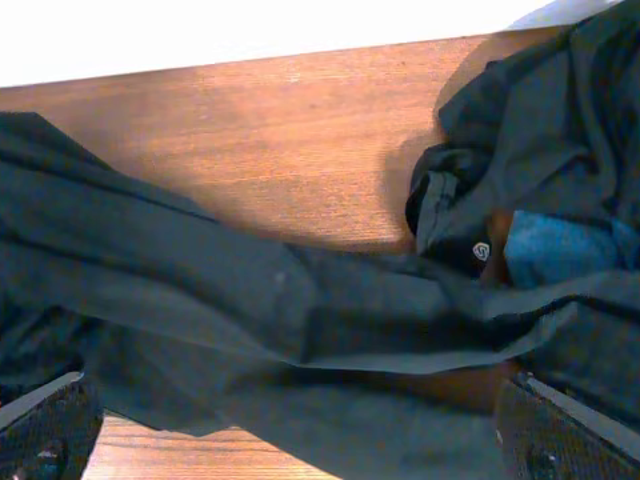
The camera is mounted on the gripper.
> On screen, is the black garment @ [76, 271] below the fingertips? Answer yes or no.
No.
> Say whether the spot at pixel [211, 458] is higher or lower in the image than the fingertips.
The spot at pixel [211, 458] is lower in the image.
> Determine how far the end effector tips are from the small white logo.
Distance is 37.1 centimetres.
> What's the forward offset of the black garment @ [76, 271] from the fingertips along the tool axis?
About 28.6 centimetres.
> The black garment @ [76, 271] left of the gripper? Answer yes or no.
Yes.
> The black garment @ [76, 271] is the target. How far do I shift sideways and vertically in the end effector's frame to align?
Shift 21.1 centimetres left and 12.7 centimetres down.
